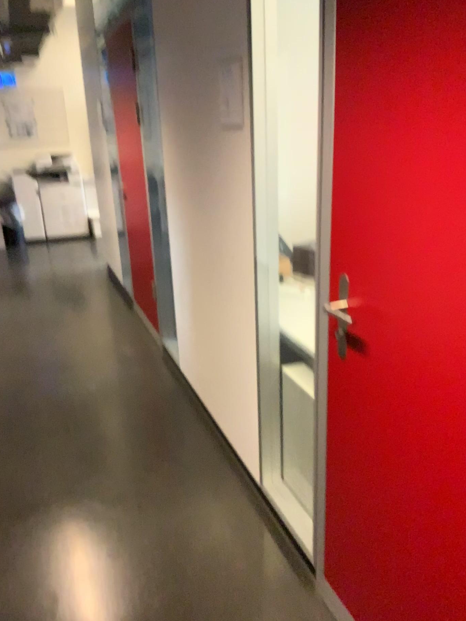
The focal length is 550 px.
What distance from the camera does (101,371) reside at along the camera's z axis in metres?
3.76

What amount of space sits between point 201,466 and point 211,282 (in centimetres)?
89

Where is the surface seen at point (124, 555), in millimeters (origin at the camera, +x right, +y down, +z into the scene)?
(-413, 935, 2102)

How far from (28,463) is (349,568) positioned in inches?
68.8

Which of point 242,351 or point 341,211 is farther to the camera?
point 242,351

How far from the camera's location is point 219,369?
8.35 ft

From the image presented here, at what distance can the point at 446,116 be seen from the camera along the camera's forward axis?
974mm

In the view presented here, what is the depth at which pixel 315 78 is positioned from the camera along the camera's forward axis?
150 centimetres

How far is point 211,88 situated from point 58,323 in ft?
10.5

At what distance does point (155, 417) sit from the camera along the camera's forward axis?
3.11 metres

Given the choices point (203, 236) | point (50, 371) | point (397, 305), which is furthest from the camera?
point (50, 371)

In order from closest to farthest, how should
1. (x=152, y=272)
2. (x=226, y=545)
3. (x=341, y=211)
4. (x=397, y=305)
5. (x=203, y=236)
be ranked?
(x=397, y=305) < (x=341, y=211) < (x=226, y=545) < (x=203, y=236) < (x=152, y=272)

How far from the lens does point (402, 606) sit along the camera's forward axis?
4.44 feet

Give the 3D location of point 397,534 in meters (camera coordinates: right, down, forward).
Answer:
(0.40, 0.54, 1.33)

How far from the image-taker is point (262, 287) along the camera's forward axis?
2.01 m

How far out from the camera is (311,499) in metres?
1.77

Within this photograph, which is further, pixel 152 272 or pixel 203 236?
pixel 152 272

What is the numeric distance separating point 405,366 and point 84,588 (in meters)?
1.46

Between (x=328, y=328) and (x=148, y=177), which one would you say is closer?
(x=328, y=328)

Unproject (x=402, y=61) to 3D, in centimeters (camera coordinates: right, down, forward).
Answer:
(33, -48, 106)

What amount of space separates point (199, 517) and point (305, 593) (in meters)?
0.58

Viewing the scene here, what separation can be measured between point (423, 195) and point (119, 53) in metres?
3.16

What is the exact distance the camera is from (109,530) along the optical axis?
2240mm
